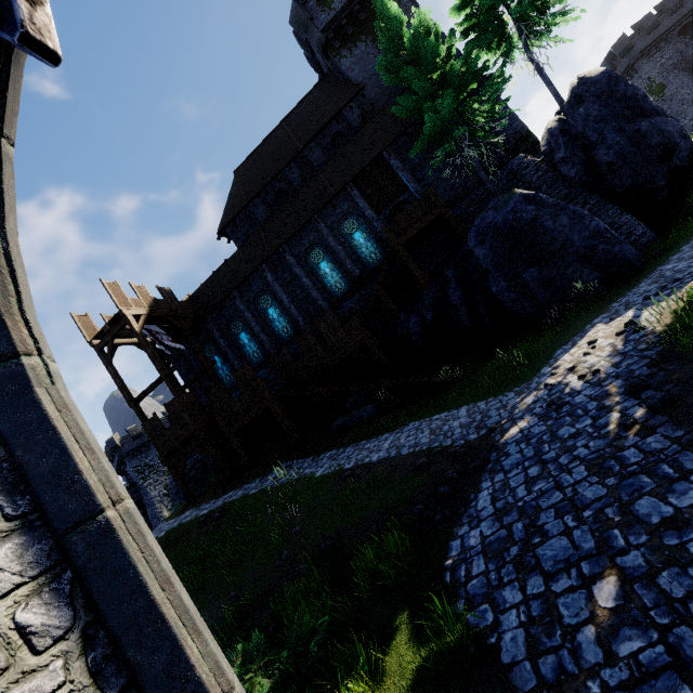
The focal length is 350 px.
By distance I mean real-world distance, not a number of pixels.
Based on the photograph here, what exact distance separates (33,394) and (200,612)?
1071 cm

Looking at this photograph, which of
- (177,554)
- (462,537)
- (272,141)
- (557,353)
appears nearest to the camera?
(462,537)

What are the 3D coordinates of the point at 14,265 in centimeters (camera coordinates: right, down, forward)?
(-236, -57, 246)

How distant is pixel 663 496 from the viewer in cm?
371

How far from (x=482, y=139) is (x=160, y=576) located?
2293cm

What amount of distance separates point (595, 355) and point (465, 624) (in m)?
7.62

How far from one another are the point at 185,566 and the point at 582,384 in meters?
14.2

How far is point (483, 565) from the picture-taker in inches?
179

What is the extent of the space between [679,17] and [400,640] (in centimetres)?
6253

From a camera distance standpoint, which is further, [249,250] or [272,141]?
[272,141]

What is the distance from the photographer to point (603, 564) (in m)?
3.44

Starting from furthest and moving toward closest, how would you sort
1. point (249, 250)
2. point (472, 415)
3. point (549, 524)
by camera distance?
point (249, 250) > point (472, 415) > point (549, 524)

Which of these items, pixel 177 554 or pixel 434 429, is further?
pixel 177 554

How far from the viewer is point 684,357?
594 cm

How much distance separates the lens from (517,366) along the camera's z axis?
503 inches

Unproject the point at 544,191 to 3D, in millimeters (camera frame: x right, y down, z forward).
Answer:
(10640, -8366, 18656)

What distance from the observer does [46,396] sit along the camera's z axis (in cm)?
231

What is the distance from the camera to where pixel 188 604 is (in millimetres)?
2250

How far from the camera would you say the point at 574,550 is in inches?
151

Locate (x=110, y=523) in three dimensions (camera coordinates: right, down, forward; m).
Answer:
(-1.46, 1.10, 2.15)

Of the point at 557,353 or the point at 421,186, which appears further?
the point at 421,186

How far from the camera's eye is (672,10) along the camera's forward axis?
37.4 meters

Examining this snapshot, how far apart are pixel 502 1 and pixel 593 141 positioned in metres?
8.31
